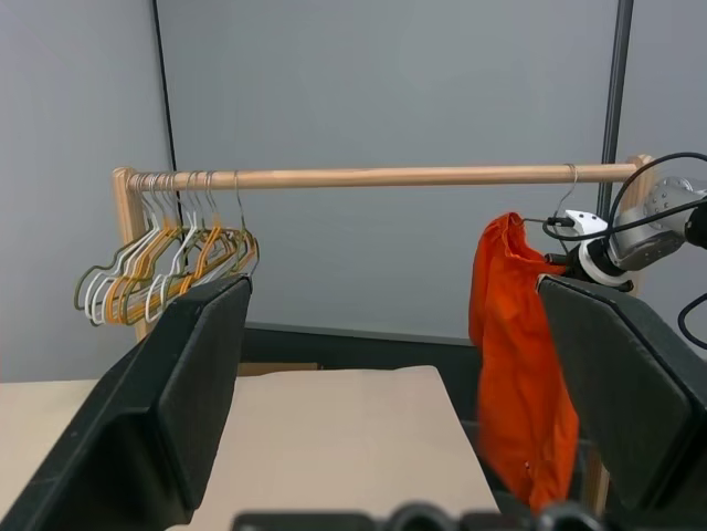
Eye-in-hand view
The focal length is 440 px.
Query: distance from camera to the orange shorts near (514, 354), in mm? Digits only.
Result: 596
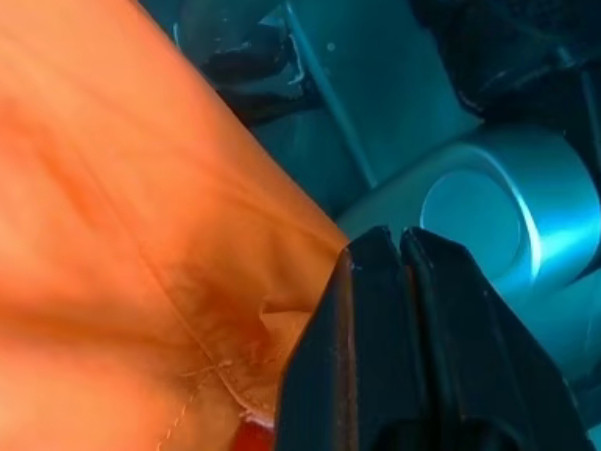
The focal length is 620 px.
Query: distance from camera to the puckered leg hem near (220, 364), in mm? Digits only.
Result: 106
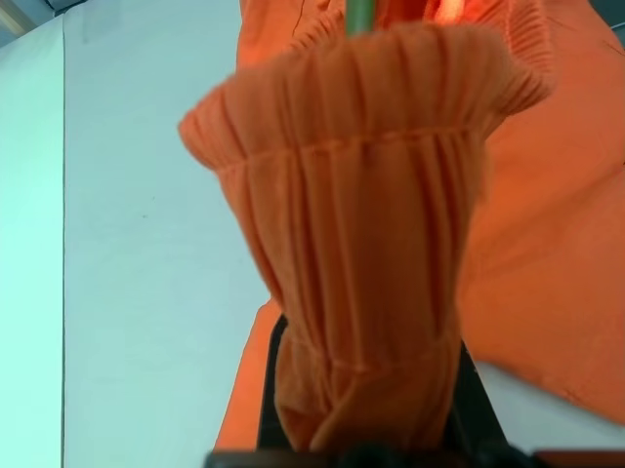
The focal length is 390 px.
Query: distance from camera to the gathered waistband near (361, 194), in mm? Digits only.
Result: 59
